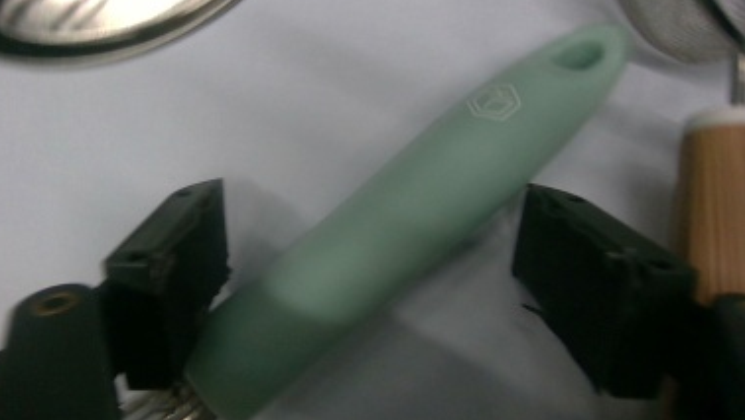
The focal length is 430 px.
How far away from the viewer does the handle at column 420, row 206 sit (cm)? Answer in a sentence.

In camera coordinates, the handle at column 420, row 206 has a depth of 9.4 cm.

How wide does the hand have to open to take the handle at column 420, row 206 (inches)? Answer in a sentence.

The handle at column 420, row 206 measures 0.9 in across.

